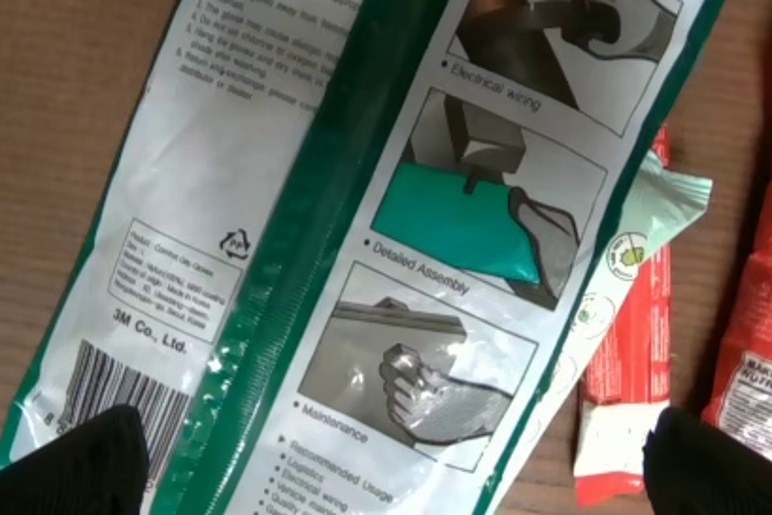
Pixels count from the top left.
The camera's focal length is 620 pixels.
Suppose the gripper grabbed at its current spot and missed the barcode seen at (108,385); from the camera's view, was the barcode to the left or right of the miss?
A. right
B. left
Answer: B
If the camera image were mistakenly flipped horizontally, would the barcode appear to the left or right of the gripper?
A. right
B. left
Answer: A
